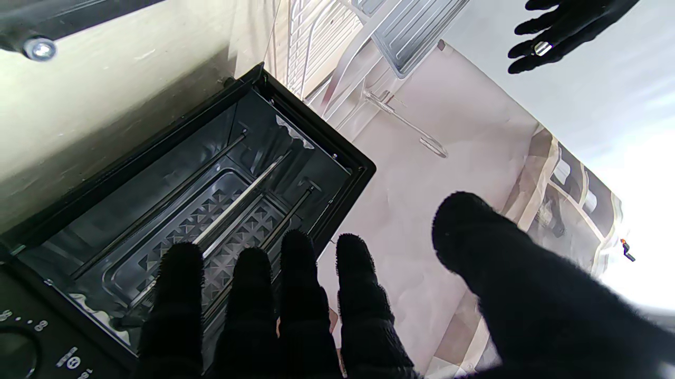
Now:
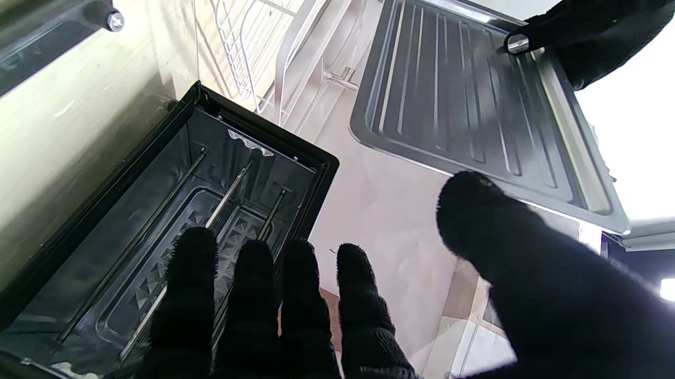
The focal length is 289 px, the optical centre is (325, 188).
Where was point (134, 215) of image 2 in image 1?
[165, 178]
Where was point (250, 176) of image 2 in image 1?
[283, 167]
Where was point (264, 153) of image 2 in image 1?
[305, 145]
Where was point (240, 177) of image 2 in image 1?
[273, 166]
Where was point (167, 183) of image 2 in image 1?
[199, 158]
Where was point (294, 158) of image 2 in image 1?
[333, 155]
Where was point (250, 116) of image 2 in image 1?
[301, 106]
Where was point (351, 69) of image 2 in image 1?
[390, 93]
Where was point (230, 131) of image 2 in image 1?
[277, 117]
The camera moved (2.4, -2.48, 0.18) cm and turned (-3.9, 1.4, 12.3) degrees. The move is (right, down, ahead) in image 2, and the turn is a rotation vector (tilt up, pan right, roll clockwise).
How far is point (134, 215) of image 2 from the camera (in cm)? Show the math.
In image 1: (165, 178)
Lens distortion: small
With the camera's turn undone = (165, 178) rotated by (3.9, -1.4, -12.3) degrees = (155, 194)
Shift in x = 155 − 134 = 21 px
Pixels from centre = 155 − 325 = -170 px
Depth = (focal length × move right − pixels from centre × move ahead) ÷ shift = (289 × 2.4 − (-170) × 0.18) ÷ 21 = (693.6 − (-30.6)) ÷ 21 = 724.2 ÷ 21 = 34.5 cm
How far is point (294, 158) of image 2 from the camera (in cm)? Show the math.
In image 1: (333, 155)
Lens distortion: small
With the camera's turn undone = (333, 155) rotated by (3.9, -1.4, -12.3) degrees = (317, 135)
Shift in x = 317 − 294 = 23 px
Pixels from centre = 317 − 325 = -8 px
Depth = (focal length × move right − pixels from centre × move ahead) ÷ shift = (289 × 2.4 − (-8) × 0.18) ÷ 23 = (693.6 − (-1.44)) ÷ 23 = 695.04 ÷ 23 = 30.2 cm
